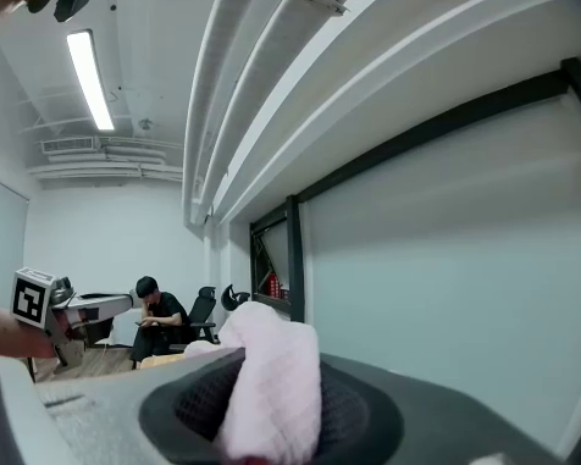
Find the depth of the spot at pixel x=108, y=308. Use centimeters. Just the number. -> 18.6
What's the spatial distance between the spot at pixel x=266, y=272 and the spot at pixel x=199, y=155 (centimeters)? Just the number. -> 154.1
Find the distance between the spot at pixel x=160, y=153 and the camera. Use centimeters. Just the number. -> 243.8
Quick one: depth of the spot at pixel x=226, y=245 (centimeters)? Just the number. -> 230.5
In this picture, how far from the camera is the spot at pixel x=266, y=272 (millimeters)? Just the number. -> 2264
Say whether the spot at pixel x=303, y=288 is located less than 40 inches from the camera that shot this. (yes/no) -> no
